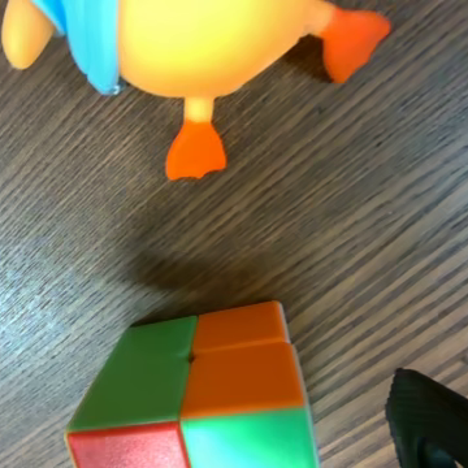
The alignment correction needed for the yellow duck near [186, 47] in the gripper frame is 0.0 centimetres to the right and 7.0 centimetres up.
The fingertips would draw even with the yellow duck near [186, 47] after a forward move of 1.3 centimetres.
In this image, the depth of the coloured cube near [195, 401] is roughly 8.8 centimetres.
